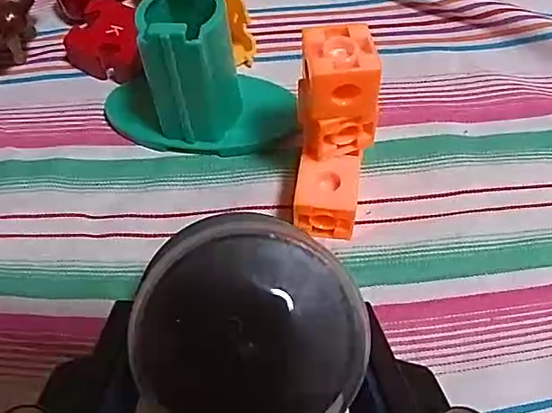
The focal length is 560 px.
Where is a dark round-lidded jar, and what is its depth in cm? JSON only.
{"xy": [248, 332], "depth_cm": 8.4}
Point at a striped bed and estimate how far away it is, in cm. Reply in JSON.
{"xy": [514, 81], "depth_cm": 20.2}
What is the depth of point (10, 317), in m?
0.166
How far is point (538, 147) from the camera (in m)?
0.185
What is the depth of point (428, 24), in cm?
22.3
